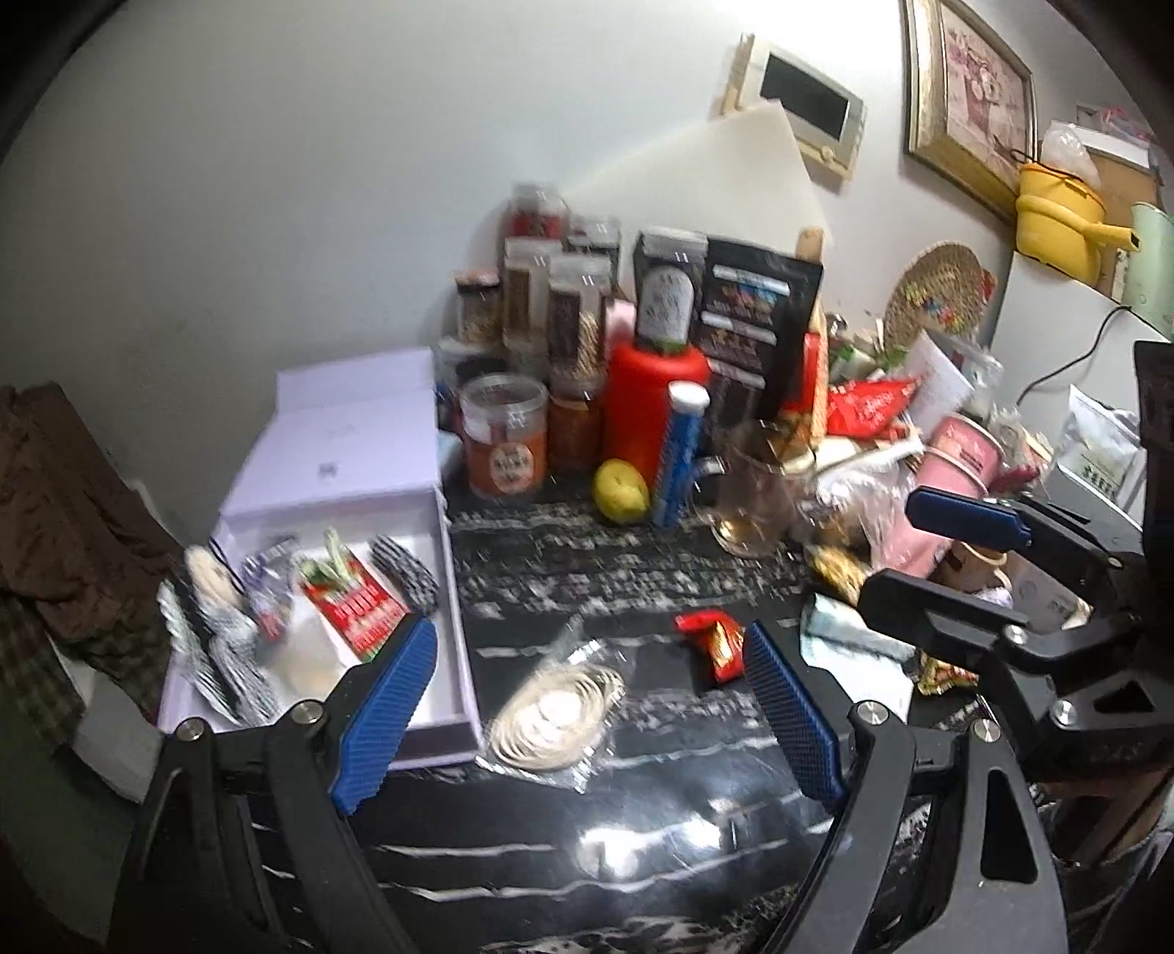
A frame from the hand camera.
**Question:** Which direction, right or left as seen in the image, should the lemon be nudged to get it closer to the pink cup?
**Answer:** right

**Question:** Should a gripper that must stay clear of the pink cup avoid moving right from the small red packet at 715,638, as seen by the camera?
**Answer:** yes

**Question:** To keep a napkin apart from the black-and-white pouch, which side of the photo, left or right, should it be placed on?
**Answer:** right

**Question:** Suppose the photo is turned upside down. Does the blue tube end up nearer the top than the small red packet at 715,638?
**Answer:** no

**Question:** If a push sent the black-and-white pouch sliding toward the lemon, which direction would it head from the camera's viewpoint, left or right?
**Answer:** right

